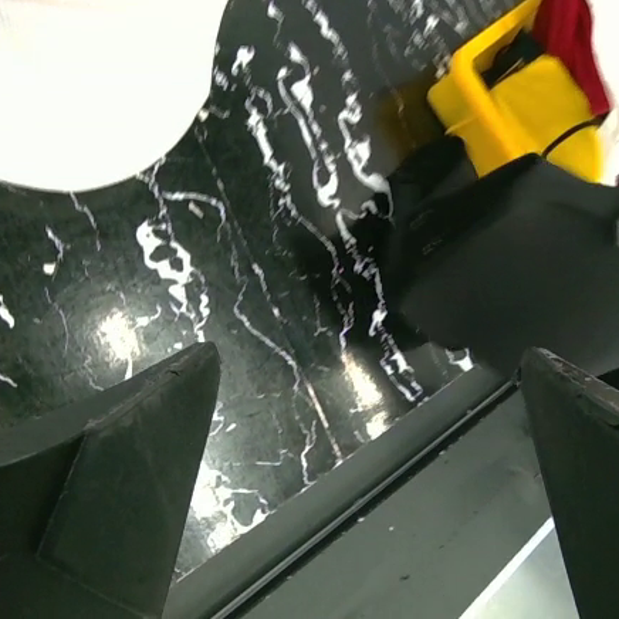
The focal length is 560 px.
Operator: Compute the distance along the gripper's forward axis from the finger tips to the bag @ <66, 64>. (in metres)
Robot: 0.148 m
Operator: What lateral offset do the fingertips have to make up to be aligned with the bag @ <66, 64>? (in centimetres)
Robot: left: 13.7 cm
